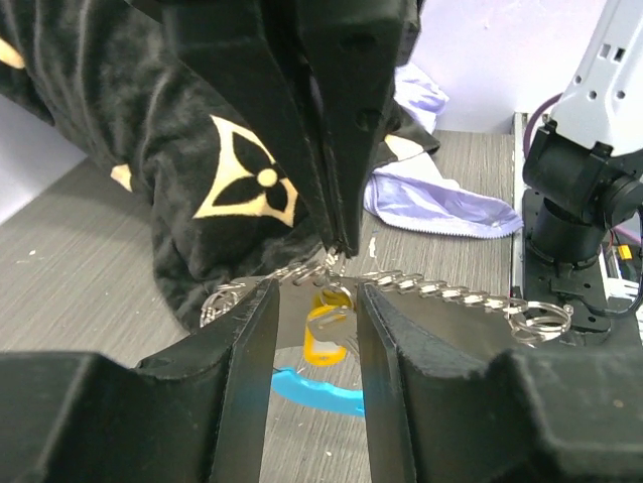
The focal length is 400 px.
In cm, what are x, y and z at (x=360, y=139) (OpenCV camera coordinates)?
(1.2, -3.2, 12.4)

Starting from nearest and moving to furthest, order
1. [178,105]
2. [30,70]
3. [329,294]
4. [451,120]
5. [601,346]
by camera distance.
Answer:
[329,294], [601,346], [178,105], [30,70], [451,120]

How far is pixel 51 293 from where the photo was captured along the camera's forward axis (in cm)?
47.3

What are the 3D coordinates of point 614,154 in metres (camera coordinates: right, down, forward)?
(0.220, -0.065, 0.294)

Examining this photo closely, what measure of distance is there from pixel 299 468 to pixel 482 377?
1.022 ft

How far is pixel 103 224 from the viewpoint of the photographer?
22.03 inches

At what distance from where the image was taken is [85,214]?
1.912ft

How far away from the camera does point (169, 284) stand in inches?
17.39

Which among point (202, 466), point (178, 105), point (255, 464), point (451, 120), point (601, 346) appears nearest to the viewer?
point (202, 466)

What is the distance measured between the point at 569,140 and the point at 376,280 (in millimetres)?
253

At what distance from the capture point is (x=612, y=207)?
31.0 centimetres

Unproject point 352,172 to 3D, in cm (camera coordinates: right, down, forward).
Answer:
(1.1, -2.4, 13.6)

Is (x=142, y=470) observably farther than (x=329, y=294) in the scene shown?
No

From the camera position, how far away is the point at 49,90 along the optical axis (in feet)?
1.49

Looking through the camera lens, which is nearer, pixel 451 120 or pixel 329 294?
pixel 329 294

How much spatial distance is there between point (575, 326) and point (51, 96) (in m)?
0.61

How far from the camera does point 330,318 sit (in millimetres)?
183

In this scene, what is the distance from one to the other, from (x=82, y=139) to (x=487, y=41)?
1.911 feet

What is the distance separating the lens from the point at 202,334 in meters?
0.09

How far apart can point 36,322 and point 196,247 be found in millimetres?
207

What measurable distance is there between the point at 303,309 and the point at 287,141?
0.09 meters

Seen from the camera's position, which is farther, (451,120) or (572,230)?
(451,120)

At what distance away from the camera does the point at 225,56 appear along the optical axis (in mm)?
87
